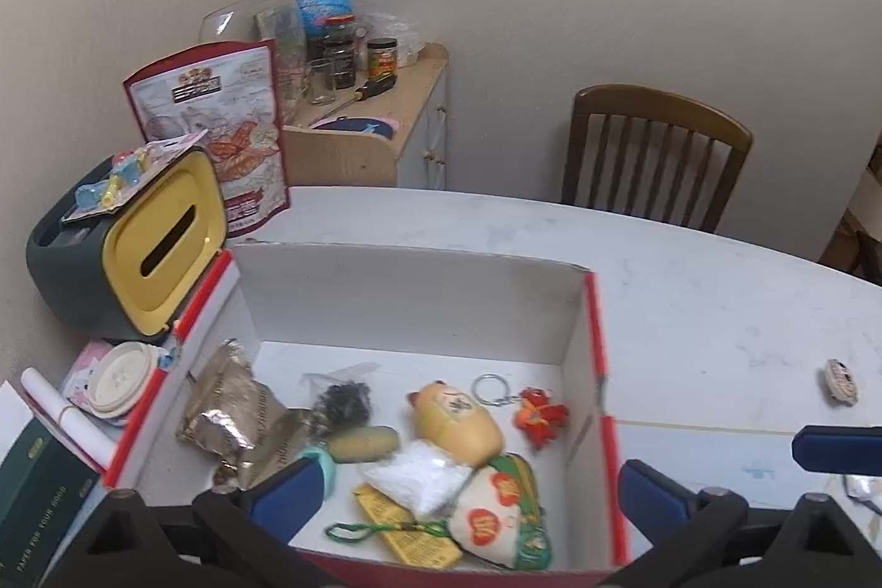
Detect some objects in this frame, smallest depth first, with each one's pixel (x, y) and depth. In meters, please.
yellow paper packet: [417, 549], 0.269 m
small wrapped snack: [227, 413], 0.287 m
small wrapped snack: [286, 440], 0.319 m
orange plush toy: [540, 420], 0.349 m
white cardboard box: [422, 317], 0.374 m
red white snack bag: [226, 90], 0.386 m
white plastic bag: [410, 43], 0.850 m
brown wooden chair: [640, 107], 0.926 m

